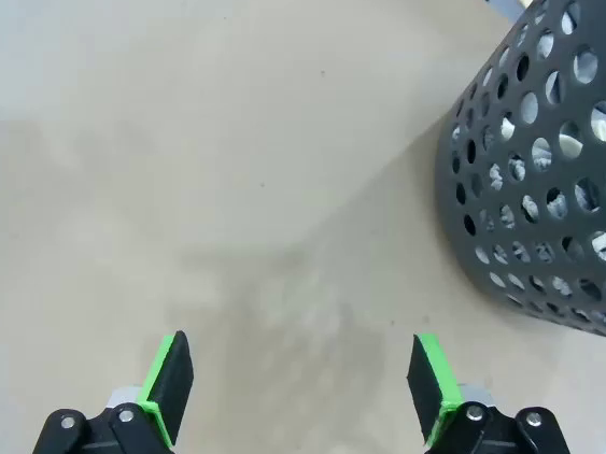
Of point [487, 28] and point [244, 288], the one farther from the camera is point [487, 28].
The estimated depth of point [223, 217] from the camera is 9.6 inches.
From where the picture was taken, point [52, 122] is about 9.1 inches away.
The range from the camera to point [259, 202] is 9.9 inches.
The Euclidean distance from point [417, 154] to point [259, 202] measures 4.8 inches.
